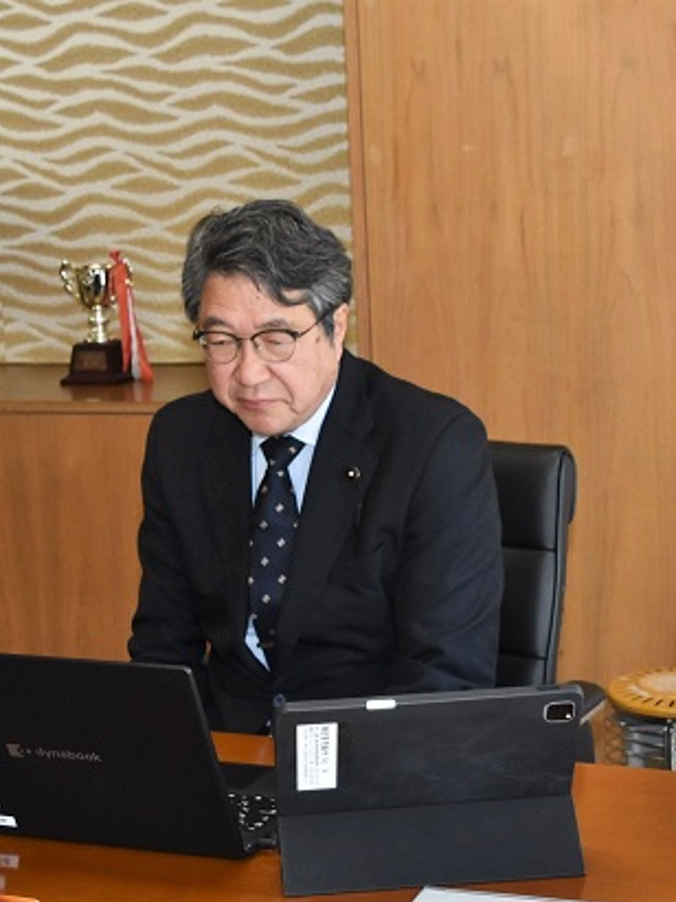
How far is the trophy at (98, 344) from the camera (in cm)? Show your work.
Edges: (92, 262), (97, 387)
True span ≈ 23.0 cm
Span in the image = √((97 - 92)² + (387 - 262)²) = 125 px
Focal length ≈ 1910 px
Distance from the camera = focal length × true span / span in the image = 1910 × 23.0 / 125 = 351.4 cm
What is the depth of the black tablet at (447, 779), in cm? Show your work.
Edges: (275, 802), (573, 781)
True span ≈ 27.8 cm
Span in the image = √((573 - 275)² + (802 - 781)²) = 299 px
Distance from the camera = focal length × true span / span in the image = 1910 × 27.8 / 299 = 177.6 cm
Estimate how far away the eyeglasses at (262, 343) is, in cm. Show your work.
Edges: (192, 336), (310, 332)
True span ≈ 14.1 cm
Span in the image = √((310 - 192)² + (336 - 332)²) = 118 px
Distance from the camera = focal length × true span / span in the image = 1910 × 14.1 / 118 = 228.2 cm
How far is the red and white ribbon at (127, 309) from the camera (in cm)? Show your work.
Edges: (112, 252), (141, 382)
True span ≈ 24.5 cm
Span in the image = √((141 - 112)² + (382 - 252)²) = 133 px
Distance from the camera = focal length × true span / span in the image = 1910 × 24.5 / 133 = 351.8 cm
